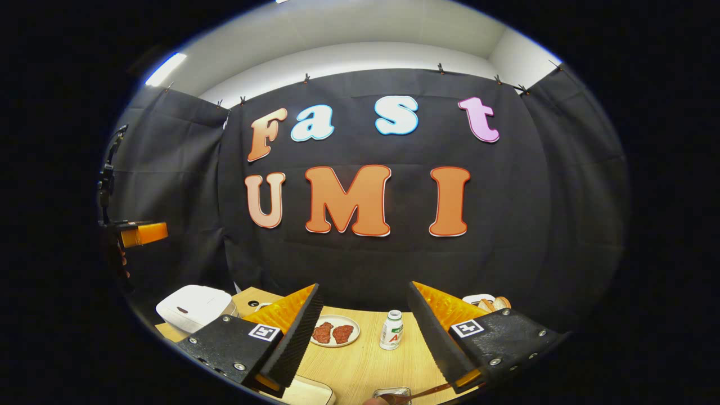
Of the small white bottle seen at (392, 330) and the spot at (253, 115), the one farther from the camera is the spot at (253, 115).
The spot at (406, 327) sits 50.1cm from the camera.
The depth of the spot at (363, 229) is 68.5cm.
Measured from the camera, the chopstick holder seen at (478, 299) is 39.5cm away.
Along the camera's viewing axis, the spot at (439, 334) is 6.8cm out.
